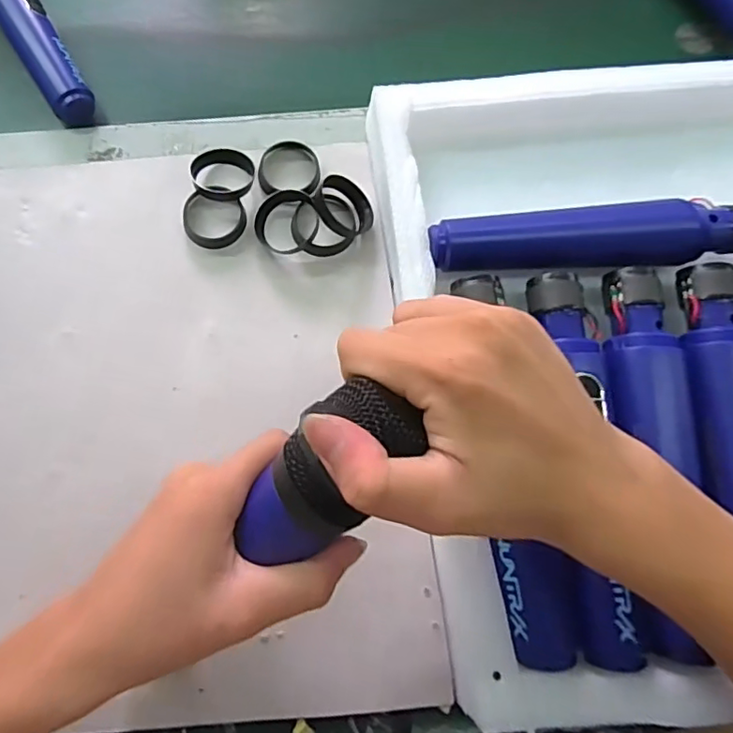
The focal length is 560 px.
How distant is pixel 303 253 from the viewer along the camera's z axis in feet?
1.200

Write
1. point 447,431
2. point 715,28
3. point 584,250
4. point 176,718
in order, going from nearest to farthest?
point 447,431
point 176,718
point 584,250
point 715,28

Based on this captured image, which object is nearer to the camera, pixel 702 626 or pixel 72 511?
pixel 702 626

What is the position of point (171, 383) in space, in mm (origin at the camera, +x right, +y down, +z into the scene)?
(-124, 10, 339)

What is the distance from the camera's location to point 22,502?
315 mm

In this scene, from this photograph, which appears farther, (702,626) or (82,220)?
(82,220)

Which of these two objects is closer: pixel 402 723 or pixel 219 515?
pixel 219 515

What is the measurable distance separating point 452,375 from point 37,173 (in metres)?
0.329

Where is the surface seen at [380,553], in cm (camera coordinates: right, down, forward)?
(0.4, 10.1, 33.4)

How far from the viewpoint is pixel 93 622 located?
0.729 ft

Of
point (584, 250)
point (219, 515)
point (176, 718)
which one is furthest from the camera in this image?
point (584, 250)

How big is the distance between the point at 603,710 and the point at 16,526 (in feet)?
1.029

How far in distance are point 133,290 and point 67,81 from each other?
0.168m

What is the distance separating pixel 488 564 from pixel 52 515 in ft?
0.793

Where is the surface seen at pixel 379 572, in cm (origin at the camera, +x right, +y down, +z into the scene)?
(0.3, 11.0, 33.2)

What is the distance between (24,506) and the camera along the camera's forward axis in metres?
0.315

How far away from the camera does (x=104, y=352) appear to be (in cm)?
33.2

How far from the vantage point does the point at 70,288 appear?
1.102 feet

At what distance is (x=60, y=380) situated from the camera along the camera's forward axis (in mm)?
326

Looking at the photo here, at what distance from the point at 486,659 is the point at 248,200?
0.292 m

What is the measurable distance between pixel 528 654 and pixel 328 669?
0.331 ft

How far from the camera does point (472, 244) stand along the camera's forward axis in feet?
1.096

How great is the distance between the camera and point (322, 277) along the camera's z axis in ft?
1.203
